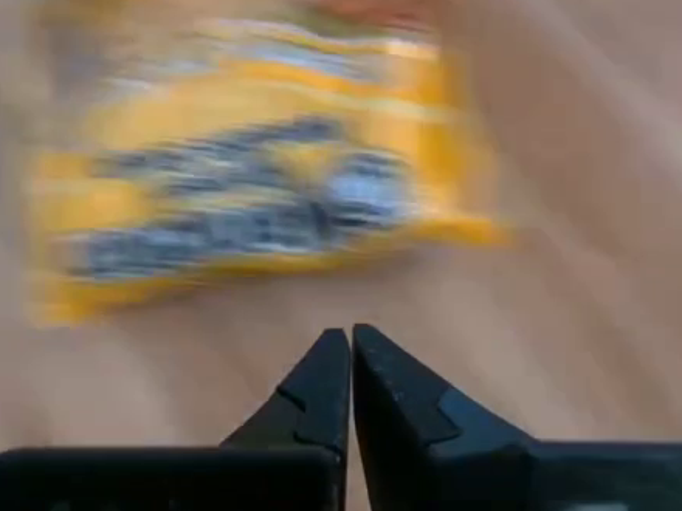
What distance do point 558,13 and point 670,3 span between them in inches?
1.17

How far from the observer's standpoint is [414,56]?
0.487ft

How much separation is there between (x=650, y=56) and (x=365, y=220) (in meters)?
0.099

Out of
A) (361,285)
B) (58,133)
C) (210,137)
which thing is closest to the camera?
(210,137)

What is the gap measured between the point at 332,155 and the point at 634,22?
0.100 meters

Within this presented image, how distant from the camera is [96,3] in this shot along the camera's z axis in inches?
7.17

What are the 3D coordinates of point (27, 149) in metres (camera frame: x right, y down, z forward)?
(-0.118, -0.040, 0.180)

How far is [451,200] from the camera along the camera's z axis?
0.495ft

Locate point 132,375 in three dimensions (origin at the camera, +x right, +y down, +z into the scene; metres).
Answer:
(-0.071, 0.041, 0.165)

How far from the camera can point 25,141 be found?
0.181m

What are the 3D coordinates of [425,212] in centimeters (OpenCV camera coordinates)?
(2.2, -1.1, 13.7)

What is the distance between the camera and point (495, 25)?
16.0 centimetres

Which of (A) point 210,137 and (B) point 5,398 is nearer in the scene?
(A) point 210,137

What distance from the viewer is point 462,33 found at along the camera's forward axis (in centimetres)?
16.1

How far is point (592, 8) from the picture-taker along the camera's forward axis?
156 mm

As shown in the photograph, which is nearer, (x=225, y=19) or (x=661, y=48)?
(x=661, y=48)

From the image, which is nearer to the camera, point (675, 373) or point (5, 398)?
point (675, 373)

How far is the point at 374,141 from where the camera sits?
134 millimetres

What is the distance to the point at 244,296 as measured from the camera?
0.163 meters

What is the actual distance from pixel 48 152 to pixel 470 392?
16.8cm

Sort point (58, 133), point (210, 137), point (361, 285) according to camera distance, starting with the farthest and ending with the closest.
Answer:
point (58, 133), point (361, 285), point (210, 137)

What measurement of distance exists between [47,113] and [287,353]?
12.8 centimetres
